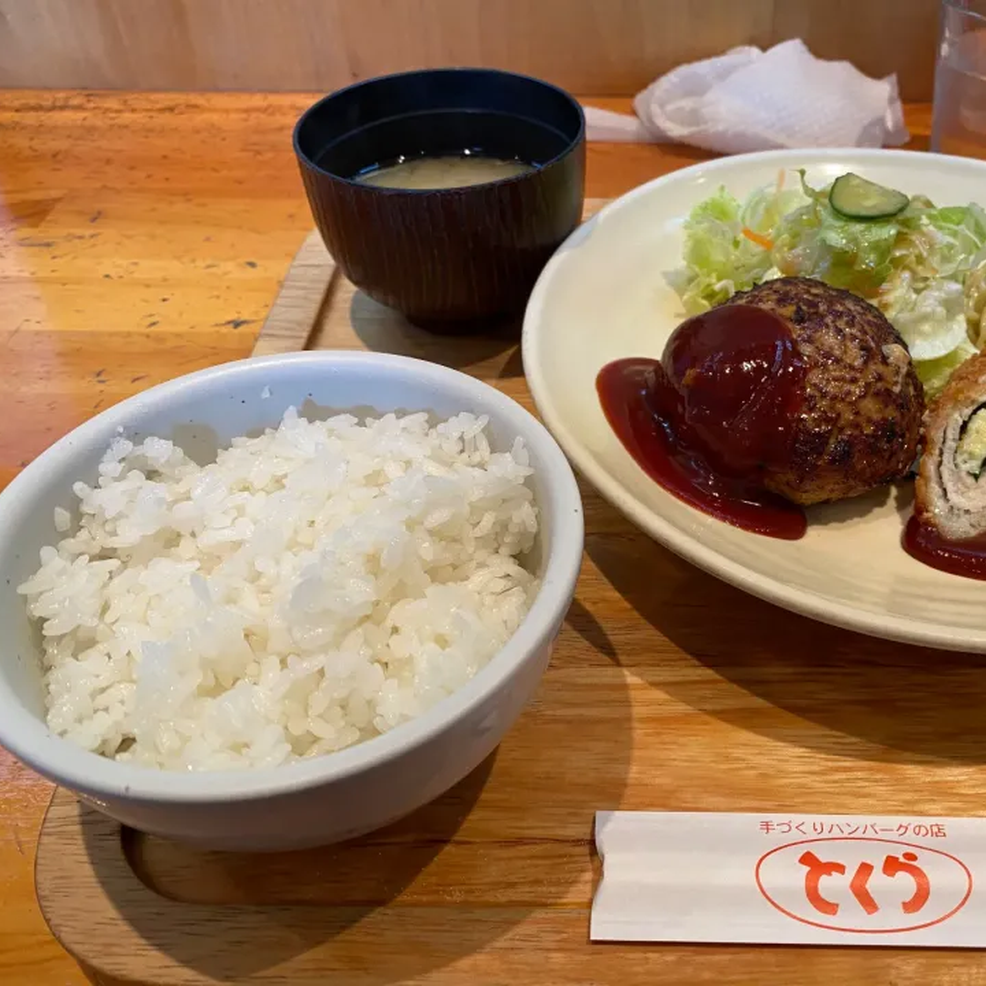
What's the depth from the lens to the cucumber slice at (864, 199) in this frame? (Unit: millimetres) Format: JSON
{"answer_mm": 489}
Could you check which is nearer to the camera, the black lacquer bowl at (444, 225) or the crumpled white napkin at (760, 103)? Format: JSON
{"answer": "black lacquer bowl"}
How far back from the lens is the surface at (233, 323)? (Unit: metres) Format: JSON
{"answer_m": 0.495}
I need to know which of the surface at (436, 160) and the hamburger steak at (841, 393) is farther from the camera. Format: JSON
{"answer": "surface at (436, 160)"}
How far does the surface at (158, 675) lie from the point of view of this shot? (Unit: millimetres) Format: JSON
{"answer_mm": 292}
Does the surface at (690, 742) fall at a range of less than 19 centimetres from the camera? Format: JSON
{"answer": false}
